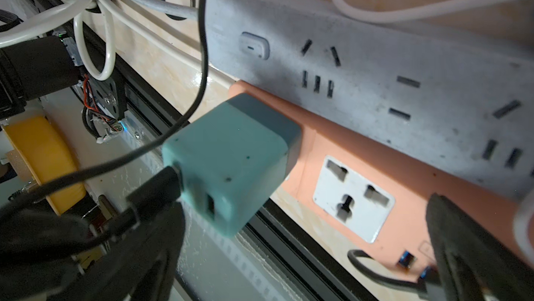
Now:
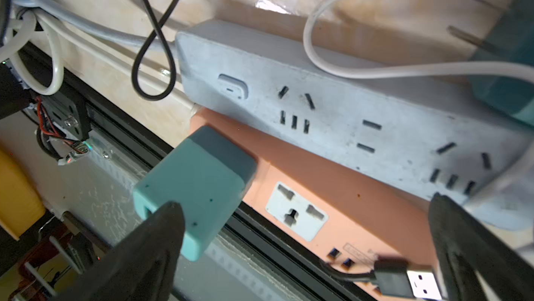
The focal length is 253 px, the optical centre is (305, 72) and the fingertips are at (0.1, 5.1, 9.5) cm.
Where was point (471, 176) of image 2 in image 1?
out of view
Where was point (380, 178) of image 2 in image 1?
[416, 154]
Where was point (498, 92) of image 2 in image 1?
out of view
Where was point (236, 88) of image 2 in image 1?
[257, 45]
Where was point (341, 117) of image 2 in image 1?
[370, 74]
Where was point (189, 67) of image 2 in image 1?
[213, 27]
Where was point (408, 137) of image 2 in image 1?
[455, 96]
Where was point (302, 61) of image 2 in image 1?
[328, 11]
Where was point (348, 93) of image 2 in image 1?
[380, 42]
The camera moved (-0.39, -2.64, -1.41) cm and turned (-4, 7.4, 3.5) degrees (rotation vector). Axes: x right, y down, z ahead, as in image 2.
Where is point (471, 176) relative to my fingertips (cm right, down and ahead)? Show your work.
In image 1: out of view, so can't triangulate
Depth ≈ 10.1 cm
Right of the camera ≈ 6.7 cm
Down from the camera ≈ 3.9 cm
Offset = (right, down, depth) − fingertips = (6.7, 3.9, 10.1) − (0.1, 5.1, 9.5) = (6.6, -1.2, 0.6) cm
Would the fingertips close on that exact spot? no
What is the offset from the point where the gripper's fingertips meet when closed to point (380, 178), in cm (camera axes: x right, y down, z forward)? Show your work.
In image 1: (416, 154)
Lens distortion: small
Corrected for the turn = (416, 154) rotated by (4, -7.4, -3.5) degrees = (381, 126)
Disparity in y = 126 − 178 = -52 px
Pixels from centre = 126 − 72 = 54 px
Depth = (focal length × move down − pixels from centre × move ahead) / disparity = (253 × (-2.64) − 54 × (-1.41)) / (-52) = (-667.92 − (-76.14)) / (-52) = -591.78 / (-52) = 11.4 cm
Right of the camera ≈ 3.4 cm
Down from the camera ≈ 4.5 cm
Offset = (right, down, depth) − fingertips = (3.4, 4.5, 11.4) − (0.1, 5.1, 9.5) = (3.3, -0.6, 1.9) cm
Would the fingertips close on that exact spot? no
